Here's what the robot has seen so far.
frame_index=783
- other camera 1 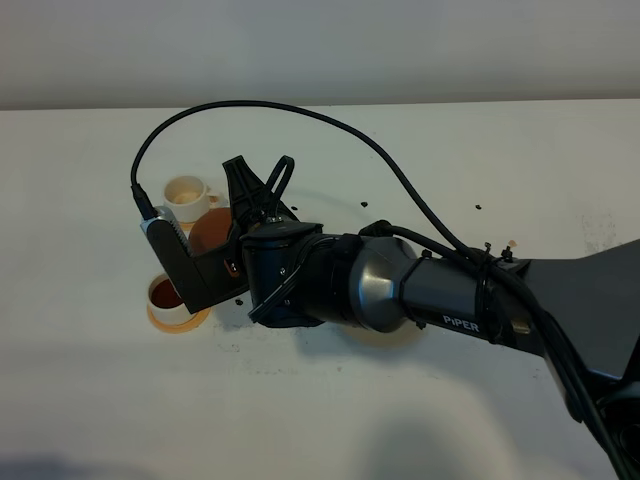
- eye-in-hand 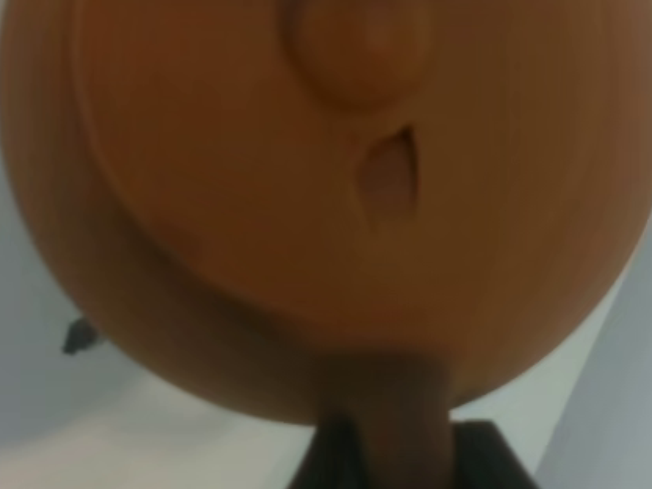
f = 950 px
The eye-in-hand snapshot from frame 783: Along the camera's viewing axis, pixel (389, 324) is 12.2 cm out.
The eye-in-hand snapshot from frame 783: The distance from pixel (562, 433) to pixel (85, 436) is 30.2 cm.
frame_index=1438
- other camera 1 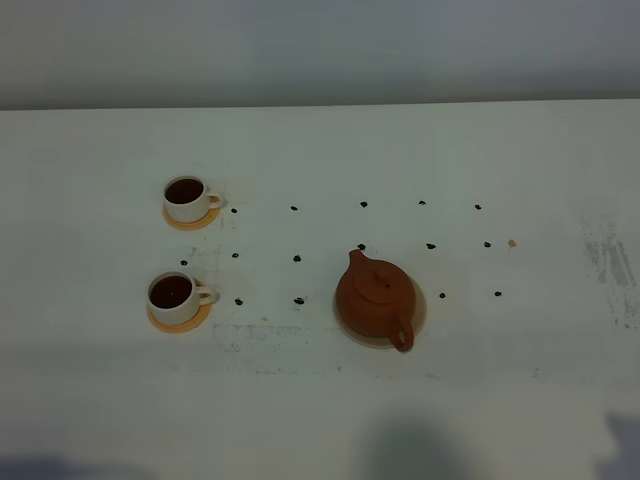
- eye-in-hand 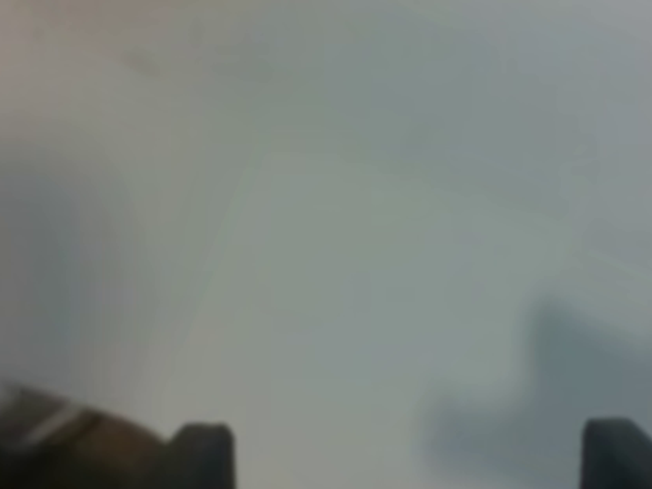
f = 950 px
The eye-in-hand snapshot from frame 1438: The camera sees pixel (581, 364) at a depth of 34.5 cm.
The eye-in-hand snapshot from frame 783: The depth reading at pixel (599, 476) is 47.2 cm.
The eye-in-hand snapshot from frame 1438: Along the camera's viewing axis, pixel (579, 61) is 37.2 cm out.
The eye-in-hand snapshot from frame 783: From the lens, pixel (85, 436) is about 22.5 cm away.
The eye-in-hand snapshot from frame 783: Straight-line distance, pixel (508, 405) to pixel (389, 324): 28.1 cm.
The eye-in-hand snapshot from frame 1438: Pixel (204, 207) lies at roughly 36.6 cm from the camera.
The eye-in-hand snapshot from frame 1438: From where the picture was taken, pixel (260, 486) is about 34.2 cm away.
